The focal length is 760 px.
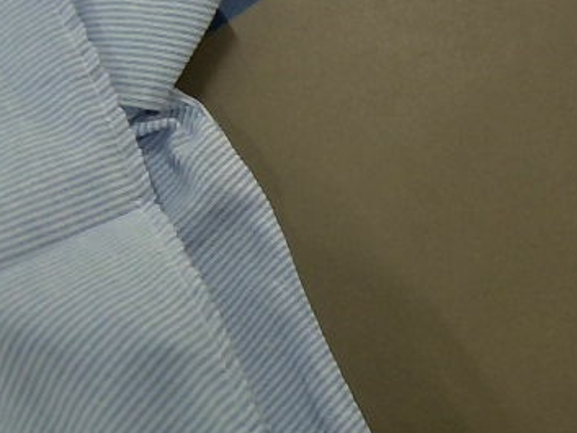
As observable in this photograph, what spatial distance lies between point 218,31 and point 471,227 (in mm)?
112

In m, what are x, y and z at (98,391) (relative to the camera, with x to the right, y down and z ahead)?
(-0.050, 0.047, 0.205)

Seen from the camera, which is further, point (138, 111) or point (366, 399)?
point (138, 111)

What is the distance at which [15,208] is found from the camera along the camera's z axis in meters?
0.228

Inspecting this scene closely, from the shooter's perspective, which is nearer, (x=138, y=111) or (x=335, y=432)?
(x=335, y=432)

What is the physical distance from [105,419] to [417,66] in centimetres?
14.1

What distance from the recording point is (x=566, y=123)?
0.226 meters

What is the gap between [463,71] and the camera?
237mm

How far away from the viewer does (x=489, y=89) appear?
23.4 centimetres

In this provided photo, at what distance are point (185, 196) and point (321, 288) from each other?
0.169ft

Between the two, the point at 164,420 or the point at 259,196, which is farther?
the point at 259,196

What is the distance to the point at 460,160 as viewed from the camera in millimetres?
230

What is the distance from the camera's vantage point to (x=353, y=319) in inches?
8.88

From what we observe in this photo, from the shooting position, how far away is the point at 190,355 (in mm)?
202

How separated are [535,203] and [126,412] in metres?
0.131

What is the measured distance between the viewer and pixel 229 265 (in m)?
0.236

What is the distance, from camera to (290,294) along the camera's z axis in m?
0.229

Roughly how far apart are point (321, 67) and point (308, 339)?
3.49 inches

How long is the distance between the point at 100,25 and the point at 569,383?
0.189 meters

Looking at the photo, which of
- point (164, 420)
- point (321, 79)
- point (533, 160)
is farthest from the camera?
point (321, 79)

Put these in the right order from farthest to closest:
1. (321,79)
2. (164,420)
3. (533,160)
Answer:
(321,79) → (533,160) → (164,420)

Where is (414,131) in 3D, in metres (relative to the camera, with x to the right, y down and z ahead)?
(0.039, -0.027, 0.235)

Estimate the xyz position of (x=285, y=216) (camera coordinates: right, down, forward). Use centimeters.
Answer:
(-0.1, 0.0, 23.9)
